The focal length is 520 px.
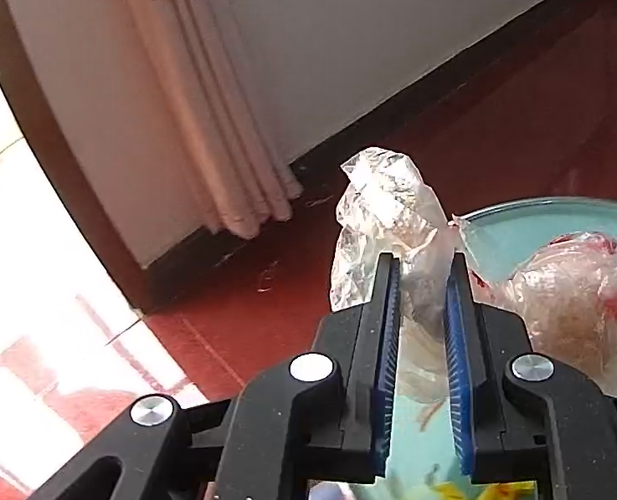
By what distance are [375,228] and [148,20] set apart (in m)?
0.842

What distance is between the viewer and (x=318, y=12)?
1140 mm

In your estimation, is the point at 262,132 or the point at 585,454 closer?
the point at 585,454

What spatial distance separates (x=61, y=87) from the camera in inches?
33.80

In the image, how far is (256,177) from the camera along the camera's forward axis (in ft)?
3.460

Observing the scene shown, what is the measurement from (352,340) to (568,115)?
1494 millimetres

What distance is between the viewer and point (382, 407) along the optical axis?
0.081m

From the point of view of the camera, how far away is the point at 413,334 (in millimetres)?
123

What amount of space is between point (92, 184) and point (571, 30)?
1.781m

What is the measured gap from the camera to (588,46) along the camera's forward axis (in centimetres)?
157.3

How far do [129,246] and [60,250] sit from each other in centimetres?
57.3

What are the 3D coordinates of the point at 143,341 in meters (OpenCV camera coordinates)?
(-0.390, 0.224, 1.163)

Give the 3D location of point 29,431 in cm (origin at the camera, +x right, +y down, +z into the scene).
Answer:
(-68.1, 46.1, 105.8)

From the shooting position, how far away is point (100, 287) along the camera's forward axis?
134.4 centimetres

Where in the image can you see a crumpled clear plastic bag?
(390, 216)

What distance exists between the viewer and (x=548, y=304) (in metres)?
0.120

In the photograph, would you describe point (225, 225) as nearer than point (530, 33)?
Yes

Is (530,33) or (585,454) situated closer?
(585,454)
